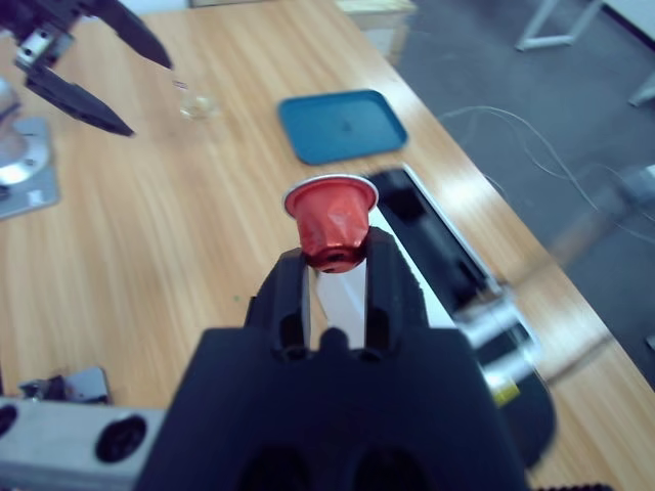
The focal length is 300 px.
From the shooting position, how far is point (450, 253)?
9.69 inches

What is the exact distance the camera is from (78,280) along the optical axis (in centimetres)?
39.7

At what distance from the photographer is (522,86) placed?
2203 millimetres

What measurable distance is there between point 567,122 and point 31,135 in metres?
2.765

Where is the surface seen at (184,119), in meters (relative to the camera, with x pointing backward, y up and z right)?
(-0.549, 0.255, -0.273)

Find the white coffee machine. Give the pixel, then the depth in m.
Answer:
(442, 259), 0.242 m

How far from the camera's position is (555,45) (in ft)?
8.586

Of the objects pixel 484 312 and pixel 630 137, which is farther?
pixel 630 137

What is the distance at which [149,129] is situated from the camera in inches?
20.73

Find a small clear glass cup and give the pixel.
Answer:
(197,105)

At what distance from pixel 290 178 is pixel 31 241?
38.0 cm

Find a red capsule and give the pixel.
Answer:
[330, 217]

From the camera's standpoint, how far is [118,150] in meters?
0.497

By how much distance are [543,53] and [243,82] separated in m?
3.028

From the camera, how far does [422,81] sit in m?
2.031

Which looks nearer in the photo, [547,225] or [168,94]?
[168,94]

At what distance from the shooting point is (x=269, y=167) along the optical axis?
1.750ft

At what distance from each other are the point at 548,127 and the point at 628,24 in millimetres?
2515

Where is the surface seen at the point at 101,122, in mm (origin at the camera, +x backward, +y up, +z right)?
(-255, 117, -198)

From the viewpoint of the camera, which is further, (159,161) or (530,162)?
(530,162)
